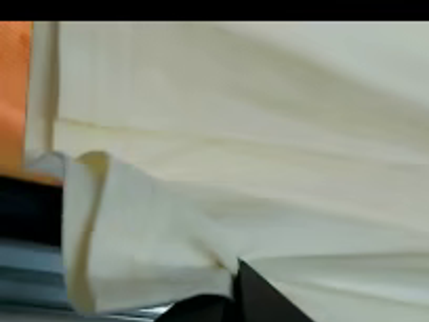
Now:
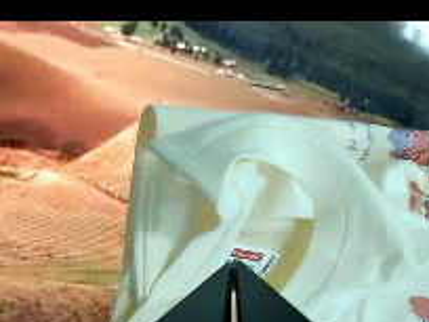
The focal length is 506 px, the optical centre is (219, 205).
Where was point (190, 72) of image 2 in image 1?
out of view
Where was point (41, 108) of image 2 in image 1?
out of view
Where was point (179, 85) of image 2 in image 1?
out of view
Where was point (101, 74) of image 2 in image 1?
out of view
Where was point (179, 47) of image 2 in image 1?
out of view
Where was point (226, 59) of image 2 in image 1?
out of view
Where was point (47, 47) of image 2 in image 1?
out of view
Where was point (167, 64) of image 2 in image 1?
out of view
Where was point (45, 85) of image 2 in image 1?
out of view
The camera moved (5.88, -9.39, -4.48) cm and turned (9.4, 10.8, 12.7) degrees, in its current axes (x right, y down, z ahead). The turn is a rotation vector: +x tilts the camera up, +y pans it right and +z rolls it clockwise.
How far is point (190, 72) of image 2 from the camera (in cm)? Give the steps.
Same point in image 1: out of view, so can't triangulate
Depth ≈ 28.3 cm
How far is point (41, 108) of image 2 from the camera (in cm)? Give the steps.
Same point in image 1: out of view, so can't triangulate
Depth ≈ 25.1 cm
